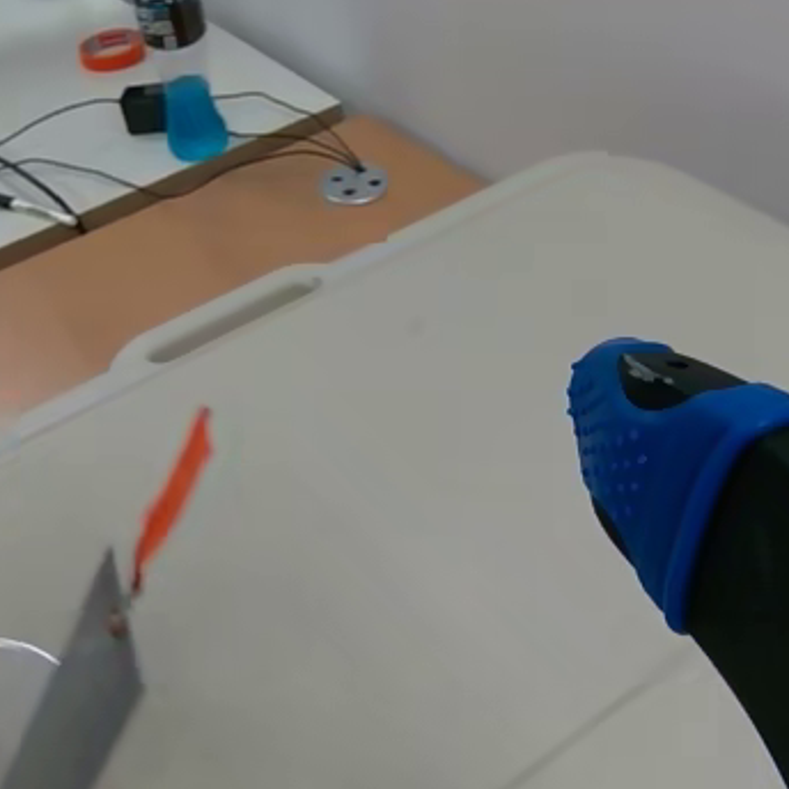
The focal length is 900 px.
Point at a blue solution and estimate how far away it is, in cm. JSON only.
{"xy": [193, 122], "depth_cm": 99.1}
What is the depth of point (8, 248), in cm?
92.2
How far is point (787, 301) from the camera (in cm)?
43.9
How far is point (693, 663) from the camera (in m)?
0.316
